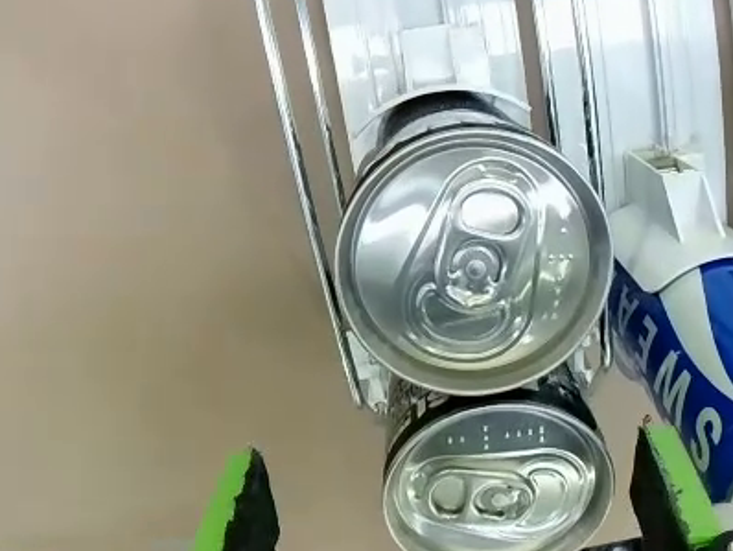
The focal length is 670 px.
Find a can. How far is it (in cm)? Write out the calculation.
Pixel: (498, 480)
Endpoints: (385, 481), (611, 466)
Apparent size = sqrt((611 - 385)^2 + (481 - 466)^2) = 226 px
Actual size ≈ 5.0 cm
Distance from the camera = focal length * actual size / apparent size = 670 * 5.0 / 226 = 14.8 cm
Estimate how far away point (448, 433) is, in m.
0.135
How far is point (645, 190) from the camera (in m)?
0.214
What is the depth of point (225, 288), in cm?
25.9
